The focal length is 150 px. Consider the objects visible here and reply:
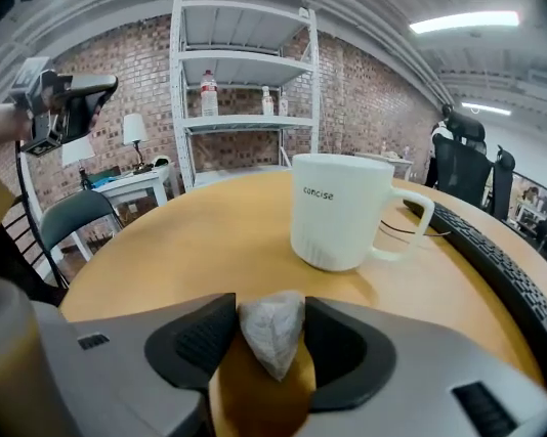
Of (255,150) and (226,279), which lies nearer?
(226,279)

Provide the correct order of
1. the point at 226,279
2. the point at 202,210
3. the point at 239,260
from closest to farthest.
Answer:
1. the point at 226,279
2. the point at 239,260
3. the point at 202,210

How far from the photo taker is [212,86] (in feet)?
2.374

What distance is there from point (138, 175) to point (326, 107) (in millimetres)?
1920

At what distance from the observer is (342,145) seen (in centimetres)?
183.5

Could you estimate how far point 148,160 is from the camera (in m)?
1.182

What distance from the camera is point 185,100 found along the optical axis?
3.391ft

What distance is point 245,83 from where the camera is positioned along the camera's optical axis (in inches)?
43.93

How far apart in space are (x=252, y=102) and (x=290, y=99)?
410mm

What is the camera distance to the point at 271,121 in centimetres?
88.0

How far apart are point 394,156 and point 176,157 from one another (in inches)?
101.41

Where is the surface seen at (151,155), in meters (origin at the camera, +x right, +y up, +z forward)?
(-1.145, 0.602, 1.177)

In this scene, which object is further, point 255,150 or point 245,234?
point 255,150

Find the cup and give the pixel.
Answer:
[341,209]

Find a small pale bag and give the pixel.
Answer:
(271, 332)

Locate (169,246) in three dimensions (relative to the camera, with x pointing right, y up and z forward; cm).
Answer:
(-14.2, -3.7, 18.7)

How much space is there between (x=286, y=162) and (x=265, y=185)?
1.201 m

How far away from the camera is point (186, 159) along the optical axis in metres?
0.803

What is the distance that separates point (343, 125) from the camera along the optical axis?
1709 millimetres
